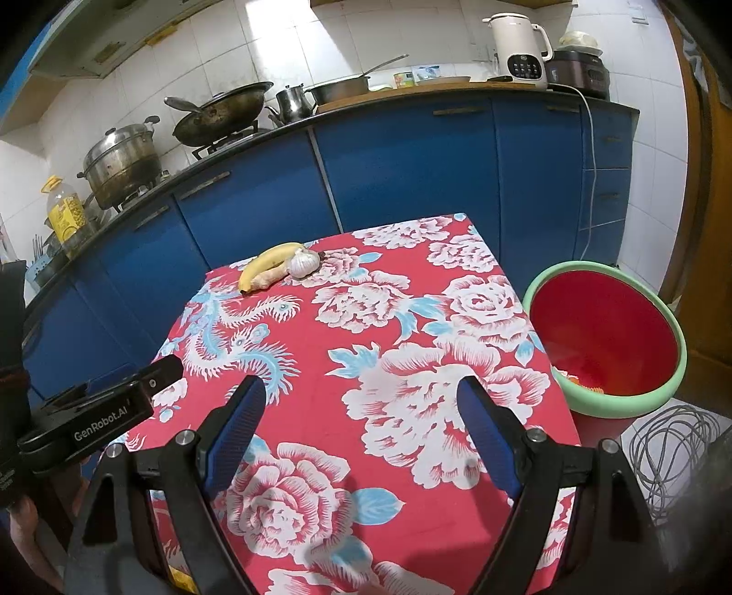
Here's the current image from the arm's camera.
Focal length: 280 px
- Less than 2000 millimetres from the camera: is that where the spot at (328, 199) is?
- yes
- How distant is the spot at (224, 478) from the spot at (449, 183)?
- Around 748 millimetres.
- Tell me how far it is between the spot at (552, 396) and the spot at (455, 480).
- ~109 millimetres
